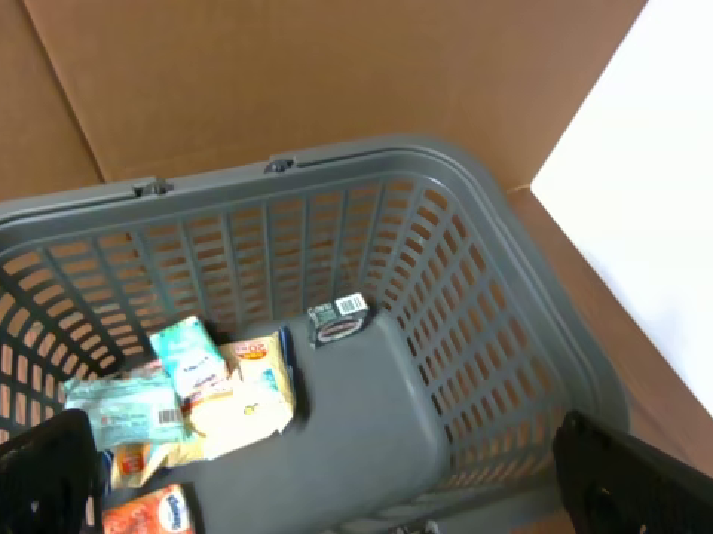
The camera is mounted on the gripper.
<question>How far ahead along the tool axis is the green packet from the TCP? In mm, please. A rough figure will do. Leave out the unit.</question>
<answer>274</answer>
<question>How far away along the pointing direction is the grey basket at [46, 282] from the gripper fingertips? In mm, please. A rough figure will do. Leave out the unit.</question>
<answer>284</answer>
<question>gripper has to go left to reach the grey basket? Yes or no?</question>
<answer>Yes.</answer>
<question>Should the TCP slide left or right to align with the green packet?</question>
<answer>left</answer>
